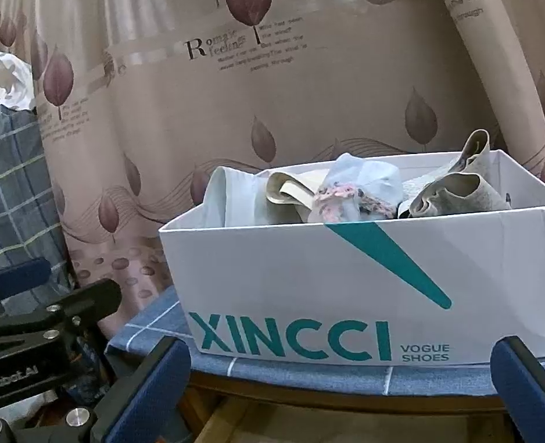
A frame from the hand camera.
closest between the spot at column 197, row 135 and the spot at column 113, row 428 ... the spot at column 113, row 428
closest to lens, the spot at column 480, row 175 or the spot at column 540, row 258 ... the spot at column 540, row 258
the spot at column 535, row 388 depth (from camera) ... 68mm
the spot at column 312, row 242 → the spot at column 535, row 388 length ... 157mm
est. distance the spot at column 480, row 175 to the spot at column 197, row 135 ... 584mm
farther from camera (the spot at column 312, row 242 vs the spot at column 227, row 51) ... the spot at column 227, row 51
